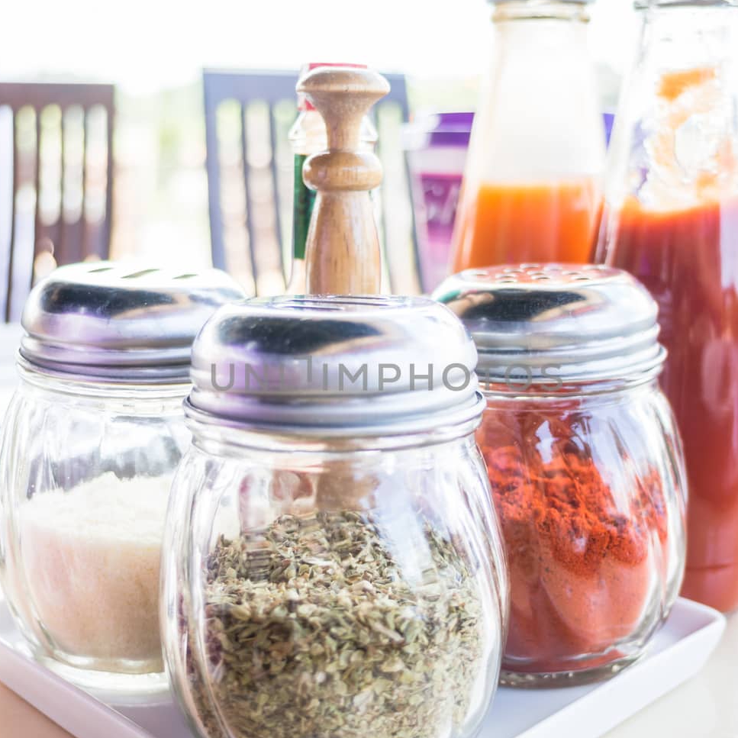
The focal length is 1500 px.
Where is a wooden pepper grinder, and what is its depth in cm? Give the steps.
Pixel: (343, 185)
Endpoints: (343, 68), (343, 293)
Size in the image = 293 - 68 = 225 px
Physical size ~ 6.5 cm
Distance = focal length * physical size / size in the image = 1500 * 6.5 / 225 = 43.3 cm
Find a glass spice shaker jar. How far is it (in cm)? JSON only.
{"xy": [334, 553], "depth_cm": 38.1}
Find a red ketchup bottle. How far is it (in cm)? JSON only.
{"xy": [700, 236], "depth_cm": 50.1}
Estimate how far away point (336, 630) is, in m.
0.368
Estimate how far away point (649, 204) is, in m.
0.512
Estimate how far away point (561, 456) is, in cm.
44.0
